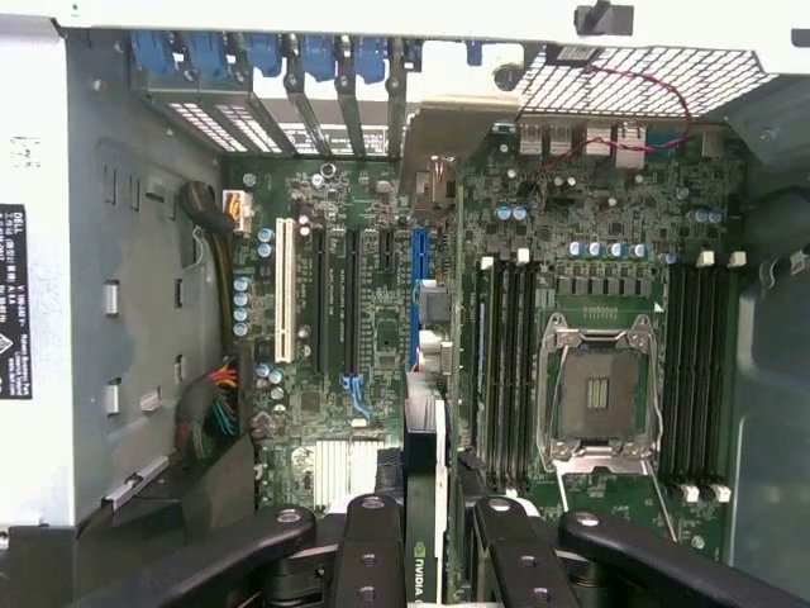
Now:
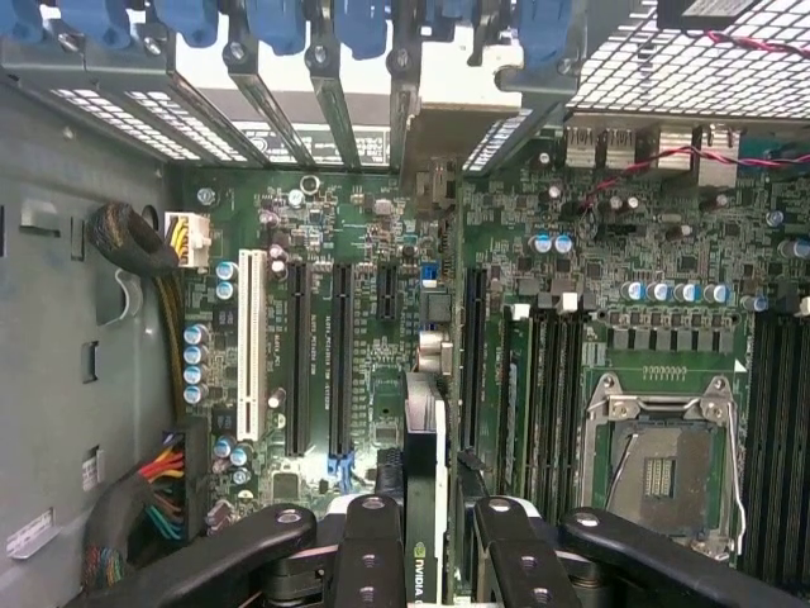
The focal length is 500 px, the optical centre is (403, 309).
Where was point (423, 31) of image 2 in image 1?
[407, 65]
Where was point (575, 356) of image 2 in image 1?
[530, 299]
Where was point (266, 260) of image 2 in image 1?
[295, 227]
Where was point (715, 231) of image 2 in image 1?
[637, 203]
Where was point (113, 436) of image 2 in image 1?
[190, 350]
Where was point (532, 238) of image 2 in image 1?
[496, 209]
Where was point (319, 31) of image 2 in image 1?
[342, 66]
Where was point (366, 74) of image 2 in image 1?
[372, 93]
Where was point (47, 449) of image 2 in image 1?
[157, 345]
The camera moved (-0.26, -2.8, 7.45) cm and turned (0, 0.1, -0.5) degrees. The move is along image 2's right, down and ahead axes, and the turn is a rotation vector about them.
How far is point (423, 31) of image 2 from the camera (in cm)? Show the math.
In image 1: (407, 65)
Lens distortion: small
Corrected for the turn = (407, 65) rotated by (0, -0.1, 0.5) degrees = (408, 65)
Disparity in y = 65 − 31 = 34 px
Pixels from centre = 65 − 309 = -244 px
Depth = (focal length × move down − pixels from centre × move ahead) ÷ disparity = (500 × (-2.8) − (-244) × 7.45) ÷ 34 = (-1400 − (-1817.8)) ÷ 34 = 417.8 ÷ 34 = 12.3 cm
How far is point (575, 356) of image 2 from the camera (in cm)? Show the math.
In image 1: (530, 299)
Lens distortion: small
Corrected for the turn = (530, 299) rotated by (0, -0.1, 0.5) degrees = (529, 300)
Disparity in y = 300 − 356 = -56 px
Pixels from centre = 300 − 309 = -9 px
Depth = (focal length × move down − pixels from centre × move ahead) ÷ disparity = (500 × (-2.8) − (-9) × 7.45) ÷ (-56) = (-1400 − (-67.05)) ÷ (-56) = -1332.95 ÷ (-56) = 23.8 cm
